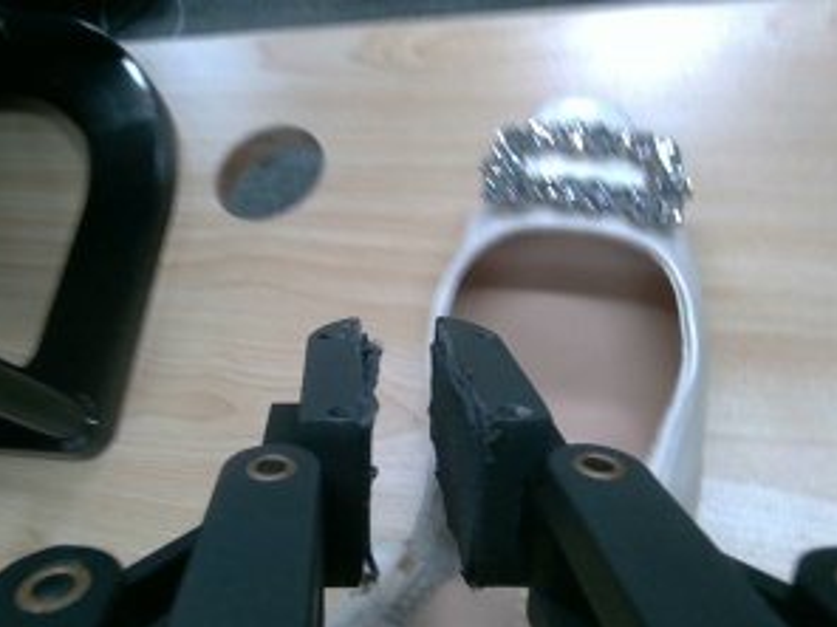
Input: If I'm looking into the lens and want the round grey cap seen at [270, 170] moved next to the rhinestone buckle, do I move it to my right or left?
Output: Left.
Input: Working up from the photo's lower edge, would the white flat shoe be met later than the rhinestone buckle?
Output: No.
Input: Turn the image a quarter turn counterclockwise. Which of the rhinestone buckle or the white flat shoe would then be further left?
Output: The rhinestone buckle.
Input: Suppose the image is mirrored so that its top and bottom trade places. Is the rhinestone buckle then on the right or left side?
Output: Right.
Input: To move the view from the round grey cap seen at [270, 170] over to the white flat shoe, should the frame pan left or right?
Output: Right.
